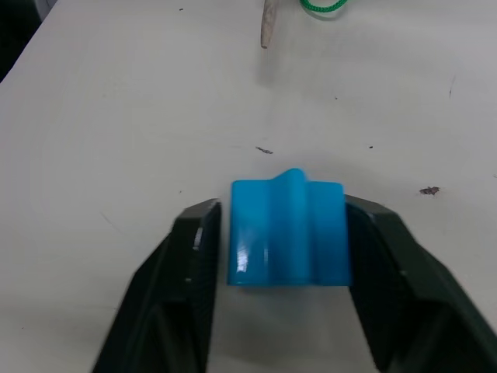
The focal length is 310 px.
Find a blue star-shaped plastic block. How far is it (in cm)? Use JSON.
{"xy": [286, 231], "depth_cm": 7.9}
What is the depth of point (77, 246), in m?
0.10
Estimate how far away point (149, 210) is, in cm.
10.0
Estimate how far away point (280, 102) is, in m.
0.12
